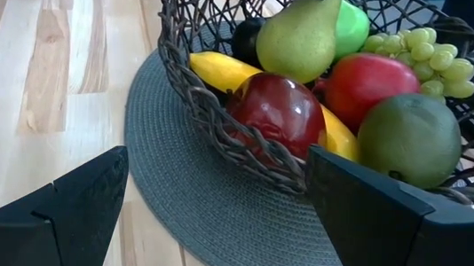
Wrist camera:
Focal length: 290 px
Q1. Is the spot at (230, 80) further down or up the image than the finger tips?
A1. Up

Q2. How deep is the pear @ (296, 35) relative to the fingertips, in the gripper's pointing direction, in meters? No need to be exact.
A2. About 0.17 m

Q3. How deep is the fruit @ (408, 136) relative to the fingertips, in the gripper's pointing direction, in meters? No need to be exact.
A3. About 0.08 m

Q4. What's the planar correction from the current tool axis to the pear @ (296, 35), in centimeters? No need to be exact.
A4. Right 8 cm; up 3 cm

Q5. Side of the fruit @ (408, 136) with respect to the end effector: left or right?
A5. Right

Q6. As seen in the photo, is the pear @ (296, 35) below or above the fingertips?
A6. Above

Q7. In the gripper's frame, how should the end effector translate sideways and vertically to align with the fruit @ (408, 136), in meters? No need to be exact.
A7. Right 0.13 m; down 0.03 m

